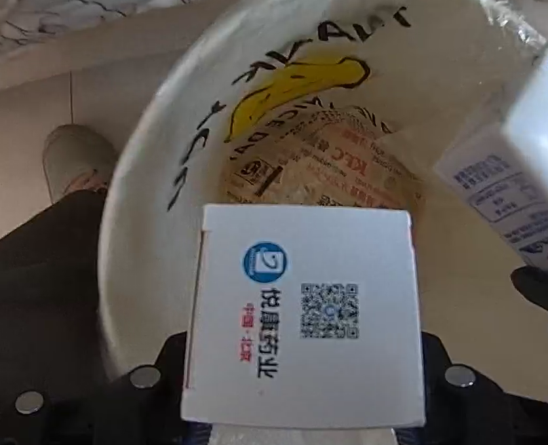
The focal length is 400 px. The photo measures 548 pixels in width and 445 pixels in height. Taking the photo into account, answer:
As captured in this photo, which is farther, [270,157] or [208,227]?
[270,157]

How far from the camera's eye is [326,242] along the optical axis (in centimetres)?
7.5

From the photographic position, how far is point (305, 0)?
0.14 metres

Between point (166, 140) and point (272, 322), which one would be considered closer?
point (272, 322)

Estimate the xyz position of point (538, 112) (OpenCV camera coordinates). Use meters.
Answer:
(0.059, -0.024, 0.074)

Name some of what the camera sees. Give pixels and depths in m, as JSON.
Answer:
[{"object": "open white trash bin", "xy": [145, 174], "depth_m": 0.150}, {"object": "white medicine box", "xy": [305, 314], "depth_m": 0.069}, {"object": "crumpled printed wrapper", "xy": [321, 166], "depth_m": 0.403}]

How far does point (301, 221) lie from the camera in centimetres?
7.7

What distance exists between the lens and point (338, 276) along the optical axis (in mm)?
72

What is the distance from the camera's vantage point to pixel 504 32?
13.9 cm

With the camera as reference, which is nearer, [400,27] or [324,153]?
[400,27]

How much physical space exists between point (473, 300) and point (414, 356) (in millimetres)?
243

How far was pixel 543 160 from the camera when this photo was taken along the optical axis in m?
0.07

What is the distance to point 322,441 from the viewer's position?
16.5 cm

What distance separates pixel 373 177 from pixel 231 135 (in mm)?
180

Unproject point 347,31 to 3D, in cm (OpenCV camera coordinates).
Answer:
(3.5, -9.4, 18.0)

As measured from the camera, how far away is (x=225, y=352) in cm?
6.7

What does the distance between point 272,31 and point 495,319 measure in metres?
0.23

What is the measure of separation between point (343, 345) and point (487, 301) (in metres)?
0.24
